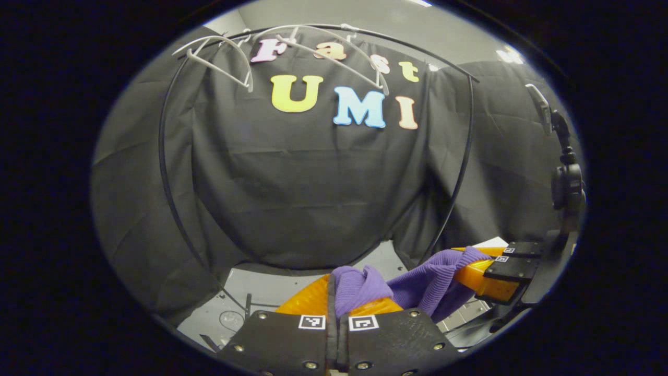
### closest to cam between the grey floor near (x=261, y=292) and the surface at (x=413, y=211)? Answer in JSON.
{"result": "grey floor near (x=261, y=292)"}

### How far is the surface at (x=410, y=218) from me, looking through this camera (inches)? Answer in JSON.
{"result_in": 52.4}

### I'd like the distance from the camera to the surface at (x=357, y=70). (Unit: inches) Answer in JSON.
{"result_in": 33.7}

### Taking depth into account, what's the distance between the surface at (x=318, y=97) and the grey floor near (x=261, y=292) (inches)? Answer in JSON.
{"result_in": 56.4}

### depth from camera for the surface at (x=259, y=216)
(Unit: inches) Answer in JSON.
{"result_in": 36.4}

